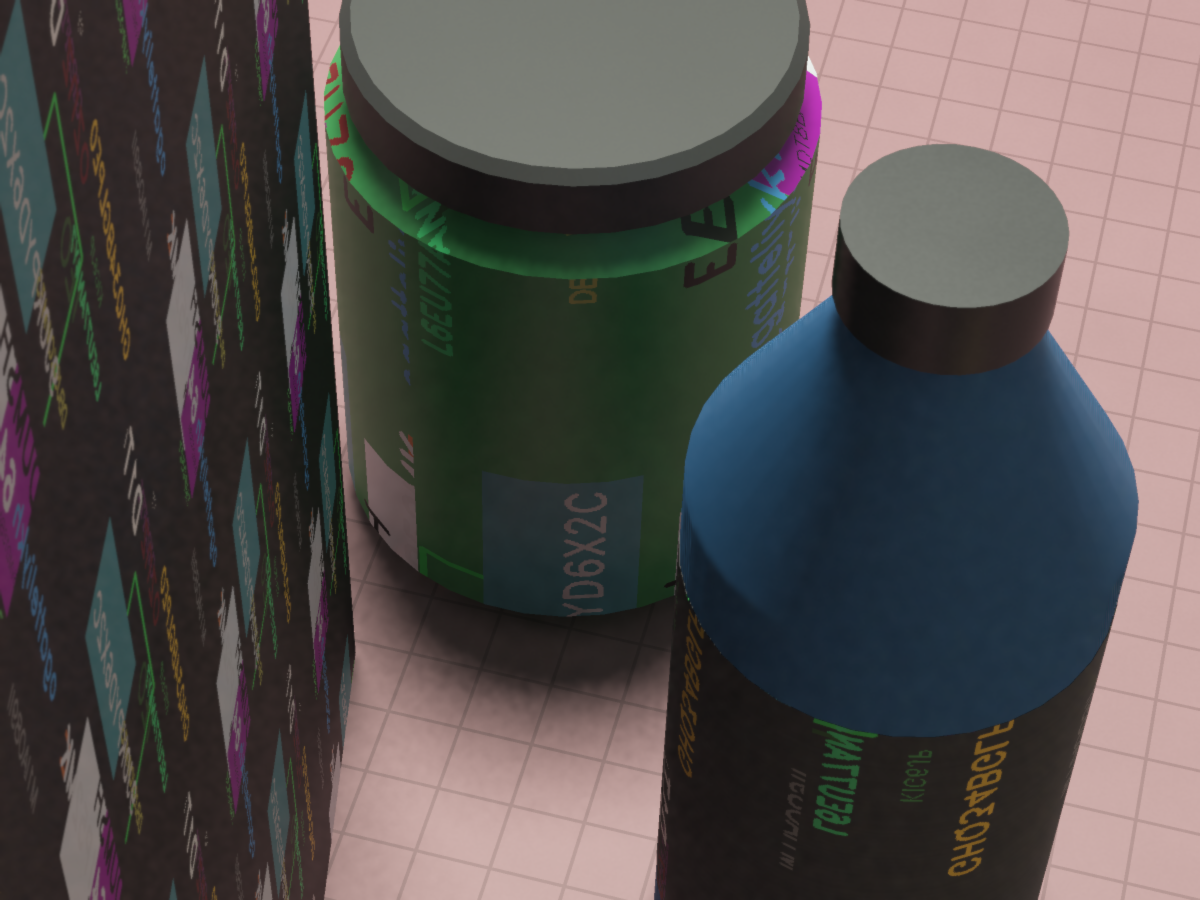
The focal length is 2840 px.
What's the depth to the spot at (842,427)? 0.384 meters, roughly.
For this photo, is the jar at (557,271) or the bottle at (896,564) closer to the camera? The closer one is the bottle.
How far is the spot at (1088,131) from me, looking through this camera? 0.636 meters from the camera.
